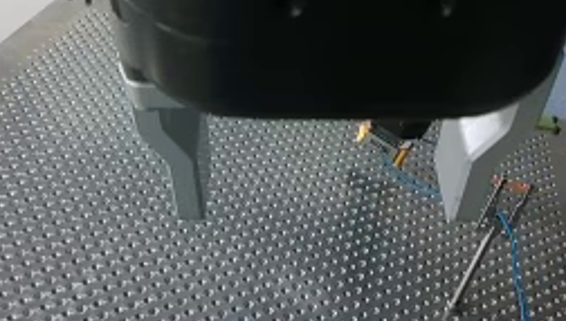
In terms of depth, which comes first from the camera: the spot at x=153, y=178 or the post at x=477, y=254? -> The post at x=477, y=254, I think.
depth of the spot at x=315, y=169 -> That's 84.0 cm.
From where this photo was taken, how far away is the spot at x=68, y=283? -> That's 62.7 cm.
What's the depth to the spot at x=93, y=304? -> The camera is 61.4 cm from the spot at x=93, y=304.
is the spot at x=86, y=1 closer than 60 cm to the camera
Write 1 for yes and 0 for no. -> 0
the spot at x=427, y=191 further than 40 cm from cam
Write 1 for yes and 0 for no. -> 1
